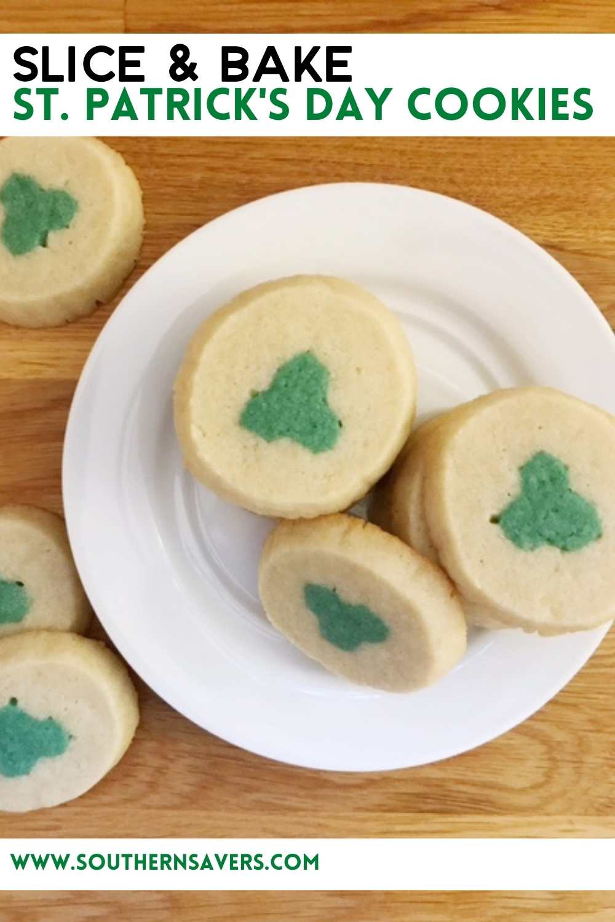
the pale cookie dough seen at <295, 397> broader than 0.031m
Answer yes or no.
Answer:
yes
i need the depth for the pale cookie dough seen at <295, 397>
Measure in metres. A rough figure will do. Tell me briefly.
Answer:
Around 0.29m.
